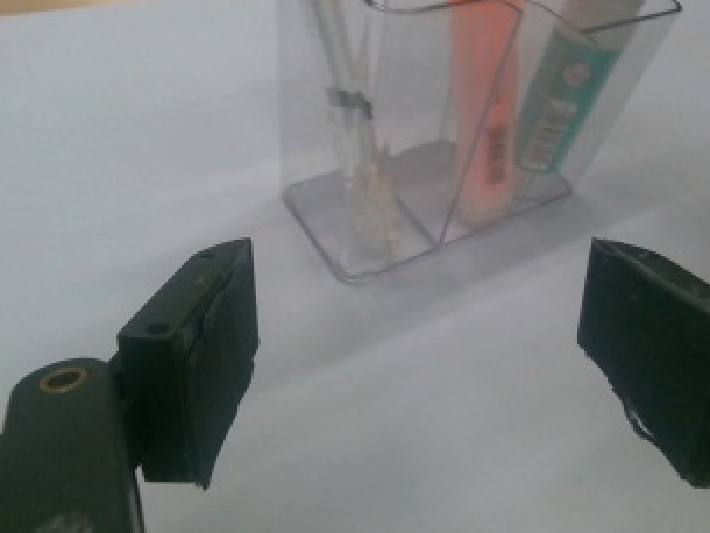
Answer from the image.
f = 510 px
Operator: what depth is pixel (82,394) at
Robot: 63 mm
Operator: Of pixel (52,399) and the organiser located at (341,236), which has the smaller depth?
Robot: pixel (52,399)
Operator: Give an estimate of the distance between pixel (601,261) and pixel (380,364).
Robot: 91 mm
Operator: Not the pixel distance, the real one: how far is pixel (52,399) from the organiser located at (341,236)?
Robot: 131 mm
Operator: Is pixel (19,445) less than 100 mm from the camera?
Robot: yes
